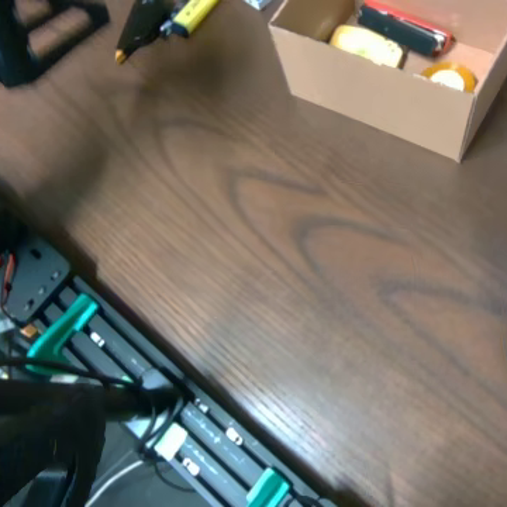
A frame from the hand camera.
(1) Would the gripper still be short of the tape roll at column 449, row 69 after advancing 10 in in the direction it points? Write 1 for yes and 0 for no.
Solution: 1
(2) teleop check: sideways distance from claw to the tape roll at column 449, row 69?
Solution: 12.7 cm to the right or so.
